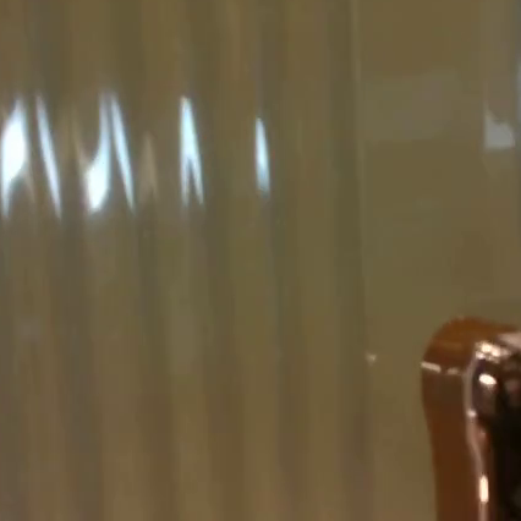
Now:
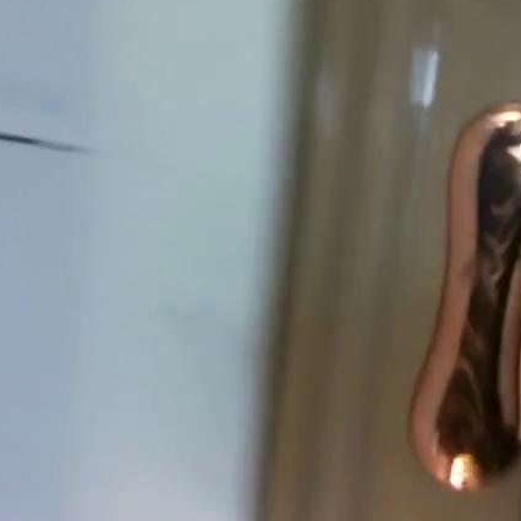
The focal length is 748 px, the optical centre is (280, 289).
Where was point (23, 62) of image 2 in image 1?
out of view
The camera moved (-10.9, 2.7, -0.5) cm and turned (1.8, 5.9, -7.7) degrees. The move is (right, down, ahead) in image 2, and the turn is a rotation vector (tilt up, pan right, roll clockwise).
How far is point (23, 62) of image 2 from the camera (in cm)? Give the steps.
In image 1: out of view, so can't triangulate
Estimated depth ≈ 35.9 cm
